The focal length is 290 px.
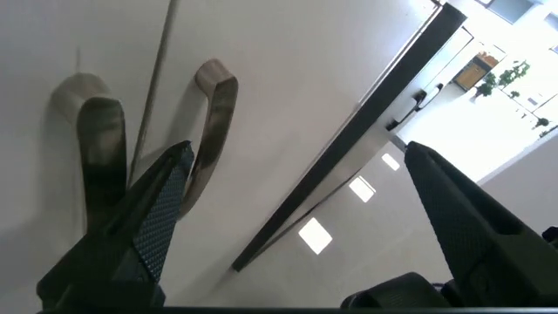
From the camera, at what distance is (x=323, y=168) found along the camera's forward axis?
0.573 metres
